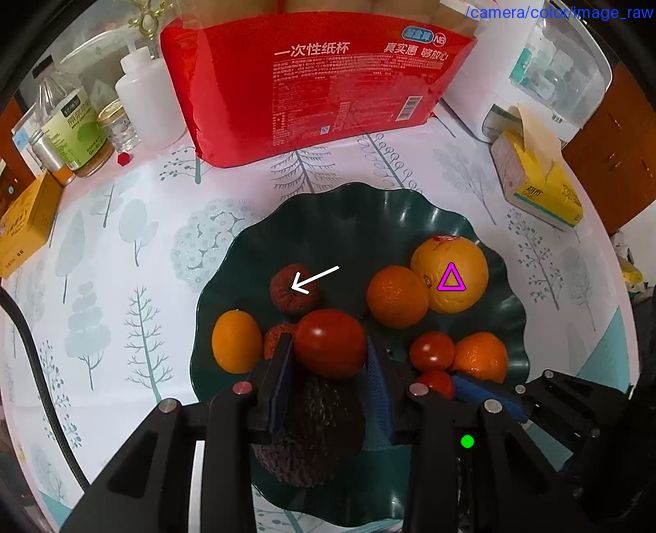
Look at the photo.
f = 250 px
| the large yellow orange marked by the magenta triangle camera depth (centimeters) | 14.1 |
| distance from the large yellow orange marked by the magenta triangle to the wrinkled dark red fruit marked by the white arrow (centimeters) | 9.6 |
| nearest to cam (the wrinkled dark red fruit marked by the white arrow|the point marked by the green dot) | point marked by the green dot |
